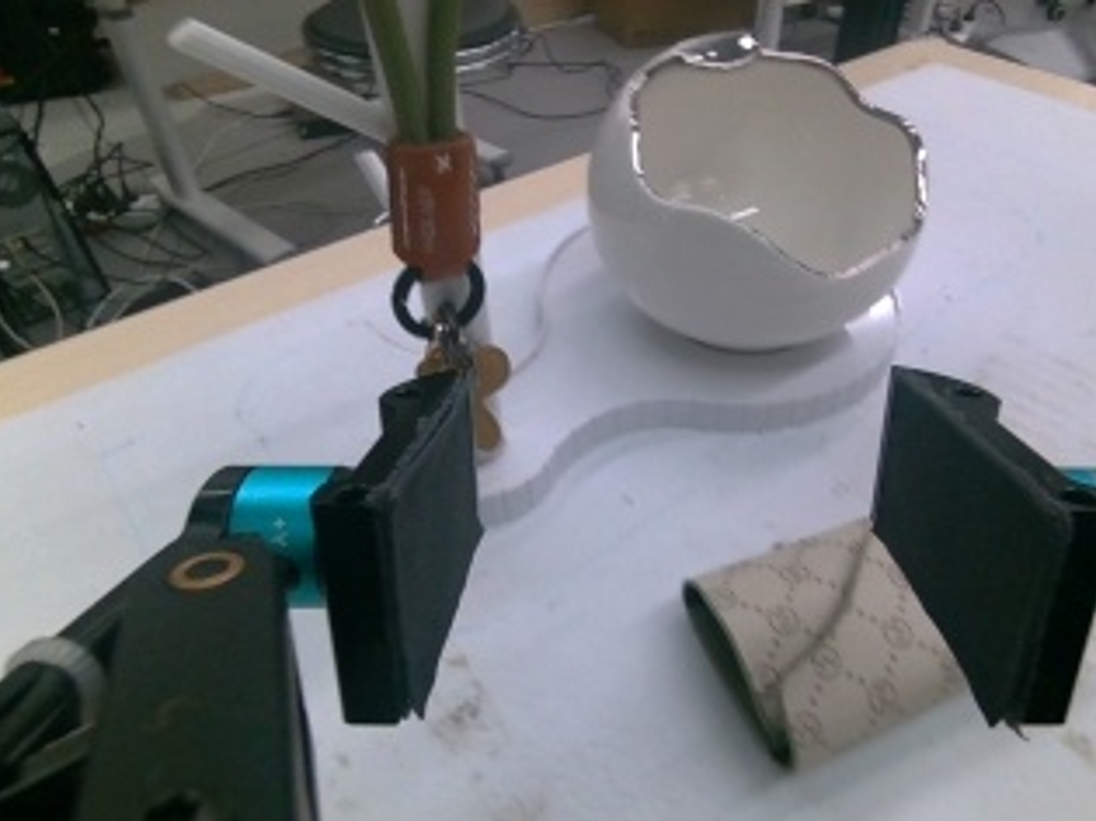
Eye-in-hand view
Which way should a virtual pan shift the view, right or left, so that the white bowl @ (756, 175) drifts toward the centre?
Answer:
right
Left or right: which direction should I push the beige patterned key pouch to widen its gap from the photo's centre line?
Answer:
right
